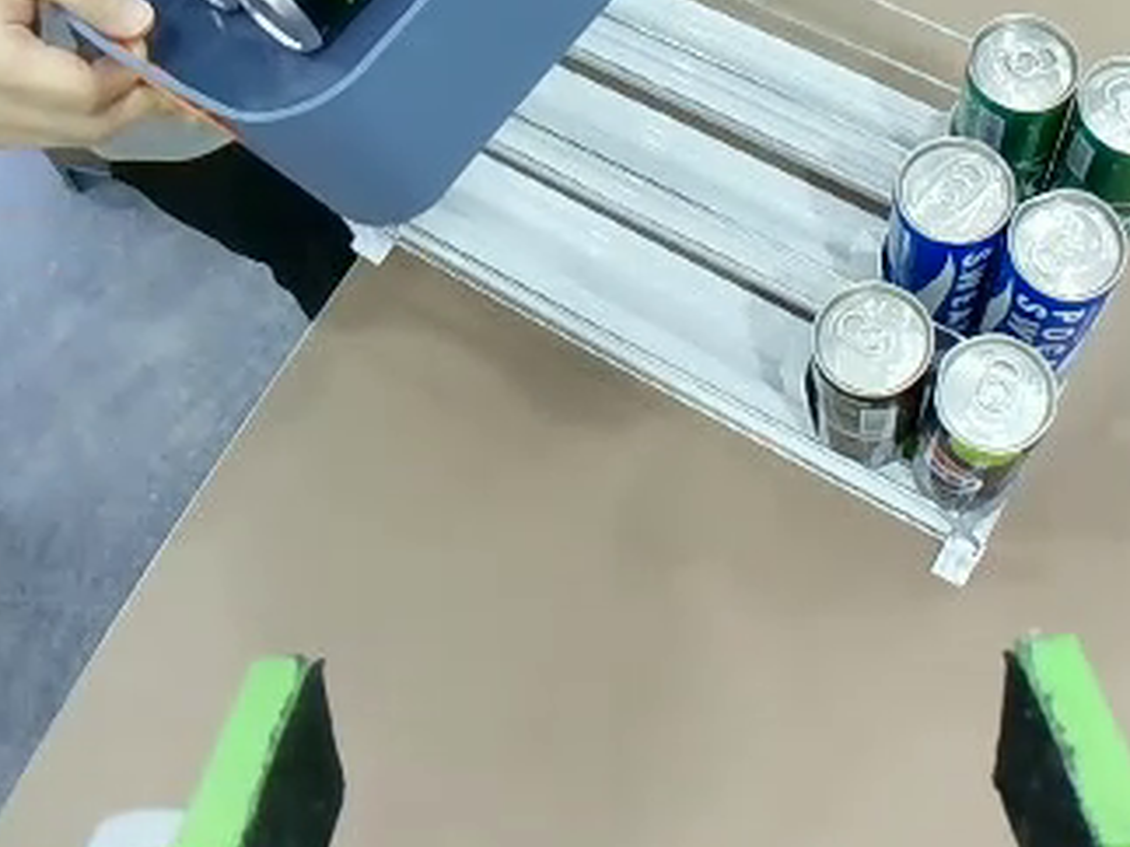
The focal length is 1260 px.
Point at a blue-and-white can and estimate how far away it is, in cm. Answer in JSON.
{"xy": [956, 183], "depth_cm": 52.6}
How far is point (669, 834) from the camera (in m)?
0.563
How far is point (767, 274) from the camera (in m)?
0.665
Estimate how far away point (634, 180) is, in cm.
69.6
